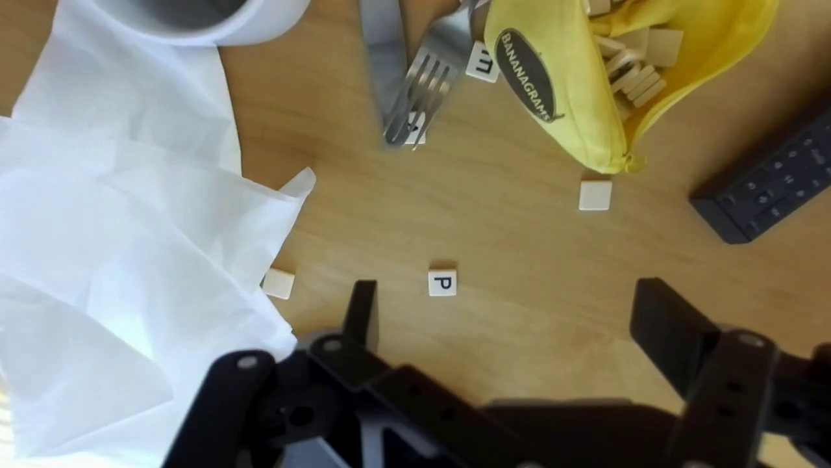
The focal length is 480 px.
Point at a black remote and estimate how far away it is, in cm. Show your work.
Pixel: (773, 175)
Edges: (756, 142), (802, 205)
Size in pixels = sqrt((802 - 756)**2 + (205 - 142)**2) = 78 px
Actual size ~ 4.6 cm
Distance = focal length * actual size / size in pixels = 480 * 4.6 / 78 = 28.3 cm
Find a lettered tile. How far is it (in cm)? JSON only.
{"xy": [482, 62], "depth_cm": 26.9}
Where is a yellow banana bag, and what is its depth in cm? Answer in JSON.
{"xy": [551, 97], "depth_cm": 24.3}
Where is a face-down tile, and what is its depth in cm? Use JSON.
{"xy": [595, 195], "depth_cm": 29.6}
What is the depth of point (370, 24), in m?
0.261
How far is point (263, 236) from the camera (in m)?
0.265
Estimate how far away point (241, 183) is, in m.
0.262
